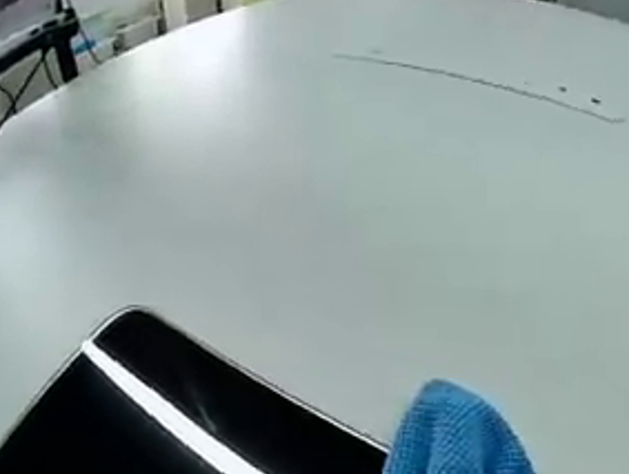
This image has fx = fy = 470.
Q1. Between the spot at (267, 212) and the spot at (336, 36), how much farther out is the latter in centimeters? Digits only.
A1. 31.2

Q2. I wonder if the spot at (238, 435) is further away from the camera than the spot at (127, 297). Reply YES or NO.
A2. NO

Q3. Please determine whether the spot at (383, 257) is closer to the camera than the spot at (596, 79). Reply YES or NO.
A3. YES

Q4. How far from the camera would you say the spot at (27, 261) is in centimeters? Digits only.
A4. 27.4

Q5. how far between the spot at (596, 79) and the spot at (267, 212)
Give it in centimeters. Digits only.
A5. 38.0

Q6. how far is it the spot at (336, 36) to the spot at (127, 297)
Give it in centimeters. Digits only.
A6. 46.4

